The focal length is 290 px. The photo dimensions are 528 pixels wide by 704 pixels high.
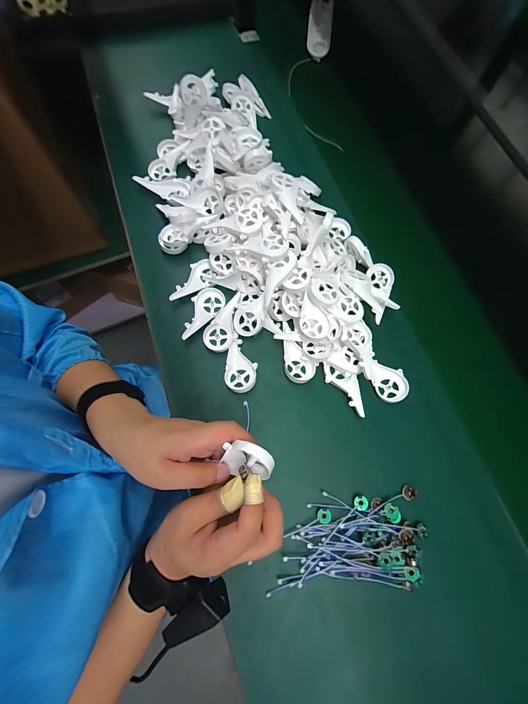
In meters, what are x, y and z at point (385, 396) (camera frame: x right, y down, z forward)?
(0.178, 0.065, 0.425)

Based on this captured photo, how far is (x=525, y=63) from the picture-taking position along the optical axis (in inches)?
39.62

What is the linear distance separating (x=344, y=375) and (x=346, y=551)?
0.728 ft

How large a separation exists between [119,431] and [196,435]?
3.07 inches

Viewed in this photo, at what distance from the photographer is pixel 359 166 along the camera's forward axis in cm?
77.5

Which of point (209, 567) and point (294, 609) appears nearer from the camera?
point (209, 567)

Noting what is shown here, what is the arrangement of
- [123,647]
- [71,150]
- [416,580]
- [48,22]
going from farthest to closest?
[71,150], [48,22], [416,580], [123,647]

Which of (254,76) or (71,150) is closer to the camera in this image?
(254,76)

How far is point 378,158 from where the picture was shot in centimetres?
75.6

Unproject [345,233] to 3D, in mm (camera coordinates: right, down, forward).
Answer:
(146, -213, 520)

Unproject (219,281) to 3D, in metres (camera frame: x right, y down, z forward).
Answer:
(-0.070, -0.111, 0.452)

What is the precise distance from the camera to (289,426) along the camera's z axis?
40.2cm

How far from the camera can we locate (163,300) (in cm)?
46.4

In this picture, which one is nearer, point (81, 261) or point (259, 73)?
point (259, 73)

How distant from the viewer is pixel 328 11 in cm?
69.0

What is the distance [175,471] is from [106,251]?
0.695 meters

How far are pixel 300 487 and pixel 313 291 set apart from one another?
267 millimetres

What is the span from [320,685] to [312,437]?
0.868 ft

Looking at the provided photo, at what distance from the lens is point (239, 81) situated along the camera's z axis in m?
0.586

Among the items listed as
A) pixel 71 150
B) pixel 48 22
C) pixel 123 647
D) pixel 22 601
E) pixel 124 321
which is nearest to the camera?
pixel 22 601

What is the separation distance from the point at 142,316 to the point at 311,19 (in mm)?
973

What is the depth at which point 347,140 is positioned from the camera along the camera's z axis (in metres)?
0.750

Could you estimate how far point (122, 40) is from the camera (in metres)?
0.641
